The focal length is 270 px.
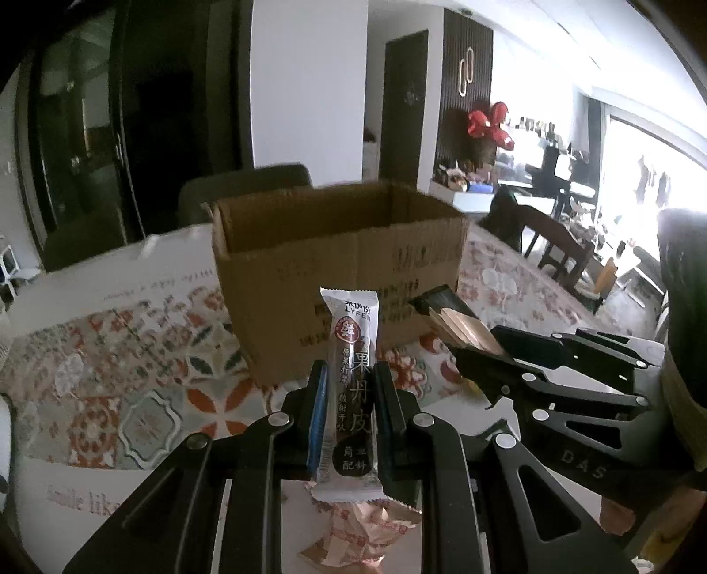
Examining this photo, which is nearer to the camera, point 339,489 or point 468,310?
point 339,489

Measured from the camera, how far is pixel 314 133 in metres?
1.195

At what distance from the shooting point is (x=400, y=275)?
233 mm

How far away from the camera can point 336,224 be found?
0.336 meters

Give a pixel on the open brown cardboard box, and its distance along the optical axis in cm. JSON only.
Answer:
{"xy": [340, 269], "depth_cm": 20.3}

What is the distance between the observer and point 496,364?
126 mm

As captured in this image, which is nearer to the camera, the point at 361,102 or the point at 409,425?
the point at 409,425

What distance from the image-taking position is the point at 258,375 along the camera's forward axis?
238mm

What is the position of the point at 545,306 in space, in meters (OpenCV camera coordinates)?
(0.329, 0.011, 0.374)

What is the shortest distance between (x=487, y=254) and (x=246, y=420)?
511mm

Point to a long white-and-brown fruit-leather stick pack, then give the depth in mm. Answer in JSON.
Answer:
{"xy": [351, 384], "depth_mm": 110}

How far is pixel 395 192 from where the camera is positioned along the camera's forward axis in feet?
1.108

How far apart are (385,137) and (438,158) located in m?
1.098

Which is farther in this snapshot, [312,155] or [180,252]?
[312,155]

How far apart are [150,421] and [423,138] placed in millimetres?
2958

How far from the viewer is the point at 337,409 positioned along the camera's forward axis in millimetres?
106

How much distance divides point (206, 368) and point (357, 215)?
0.264 metres

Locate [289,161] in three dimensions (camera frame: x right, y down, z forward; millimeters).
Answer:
(-314, -710, 1243)

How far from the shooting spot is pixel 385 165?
126.71 inches
